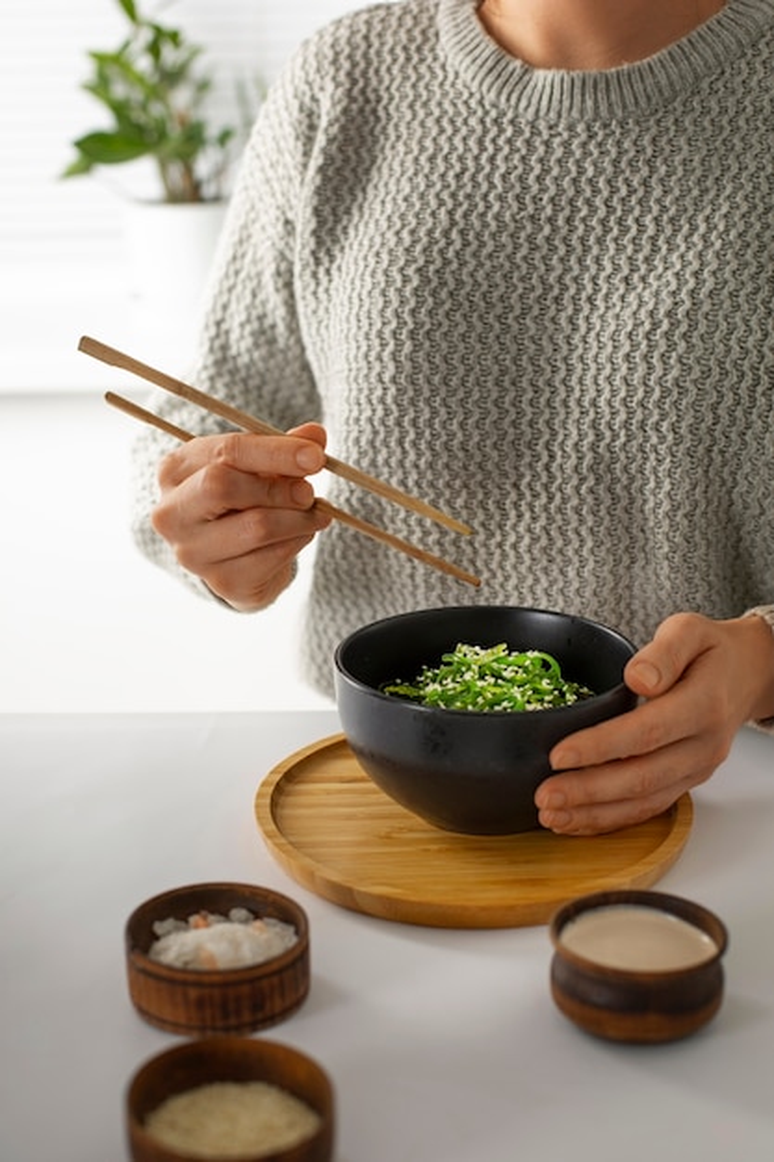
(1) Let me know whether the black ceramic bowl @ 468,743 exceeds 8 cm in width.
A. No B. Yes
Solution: B.
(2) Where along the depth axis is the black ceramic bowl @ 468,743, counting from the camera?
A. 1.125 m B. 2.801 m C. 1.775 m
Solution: A.
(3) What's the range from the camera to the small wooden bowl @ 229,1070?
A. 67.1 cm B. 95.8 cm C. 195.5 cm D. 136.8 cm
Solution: B.
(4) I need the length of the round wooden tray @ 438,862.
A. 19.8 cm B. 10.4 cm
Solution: A.
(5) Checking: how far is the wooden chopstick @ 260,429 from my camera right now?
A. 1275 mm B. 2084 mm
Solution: A.
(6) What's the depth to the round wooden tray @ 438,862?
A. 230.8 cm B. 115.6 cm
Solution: B.
